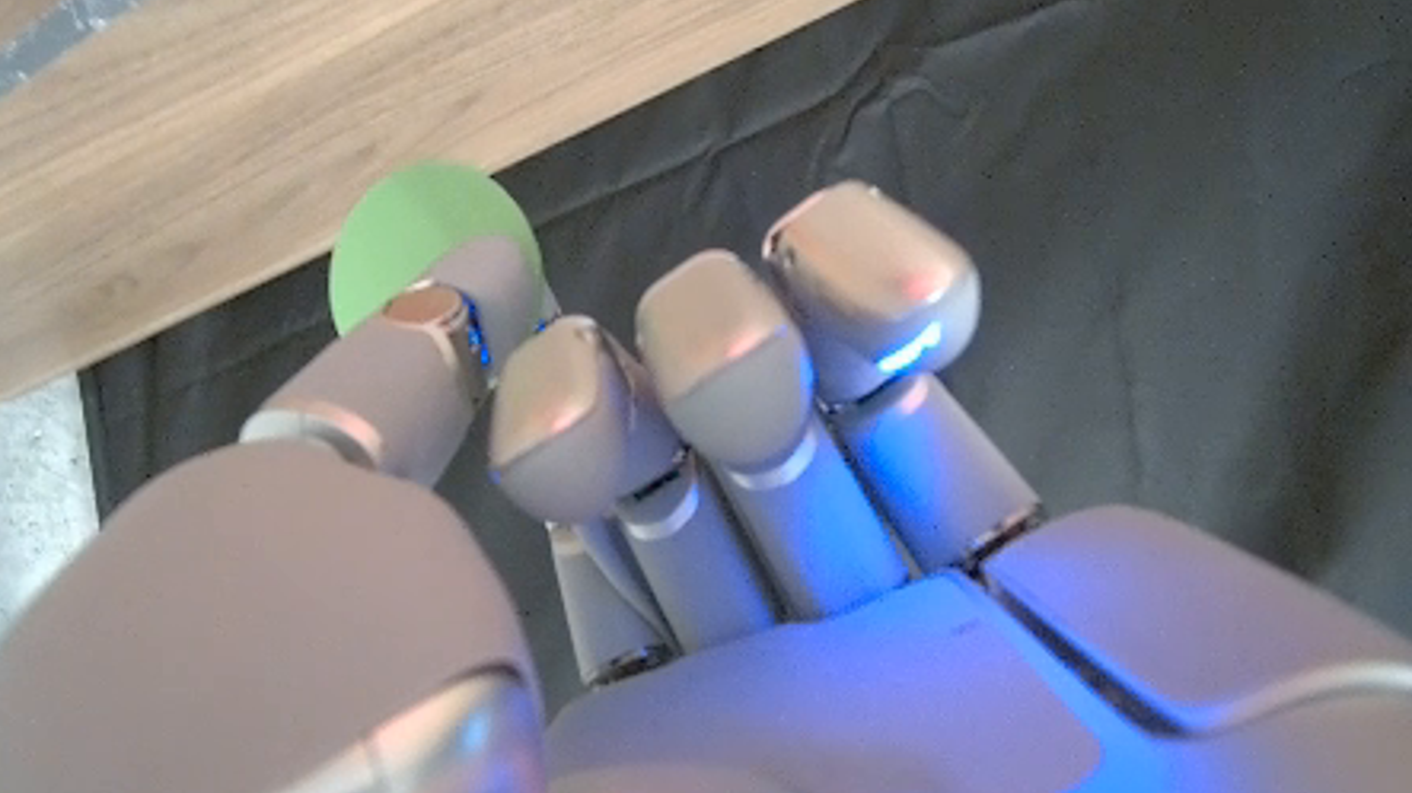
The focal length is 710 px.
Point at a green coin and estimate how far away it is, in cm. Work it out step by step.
Location: (435, 205)
Edge pixels: (334, 261), (518, 210)
Span in pixels = sqrt((518 - 334)^2 + (261 - 210)^2) = 191 px
True span ≈ 3.4 cm
Distance = focal length * true span / span in pixels = 710 * 3.4 / 191 = 12.6 cm
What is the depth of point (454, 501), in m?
0.562
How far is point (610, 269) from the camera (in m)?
0.522
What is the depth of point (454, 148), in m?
0.492
